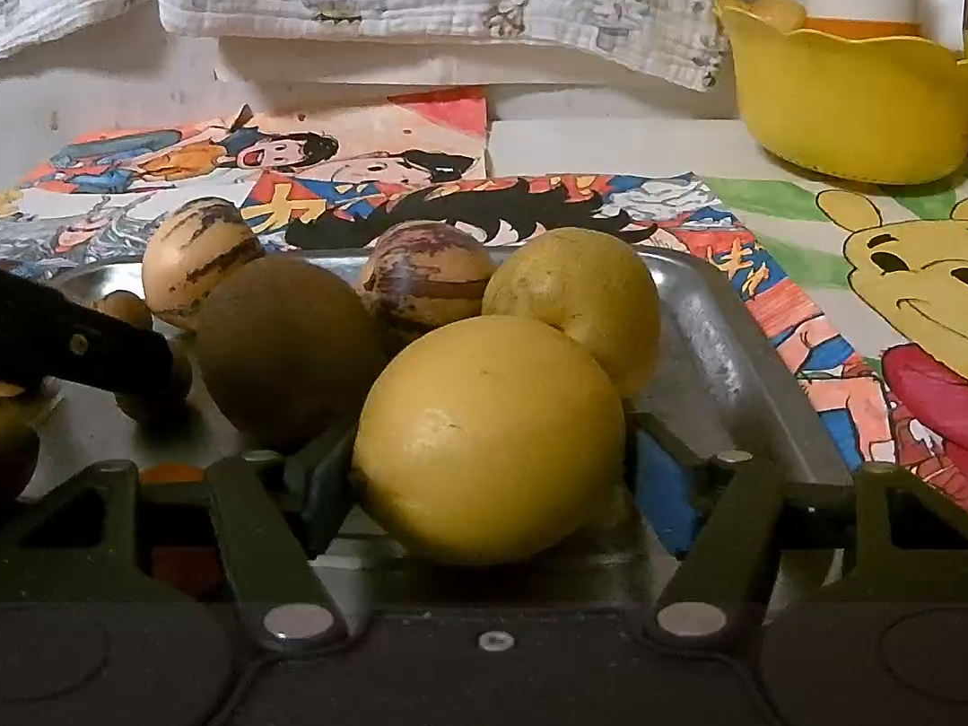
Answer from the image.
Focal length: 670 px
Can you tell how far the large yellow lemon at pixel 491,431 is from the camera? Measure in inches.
4.7 inches

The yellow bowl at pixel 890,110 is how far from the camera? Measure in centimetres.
32.8 centimetres

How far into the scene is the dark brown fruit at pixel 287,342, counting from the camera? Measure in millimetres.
175 millimetres

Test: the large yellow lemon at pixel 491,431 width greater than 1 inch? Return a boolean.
true

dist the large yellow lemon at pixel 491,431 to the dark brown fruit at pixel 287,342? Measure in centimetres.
8.0 centimetres

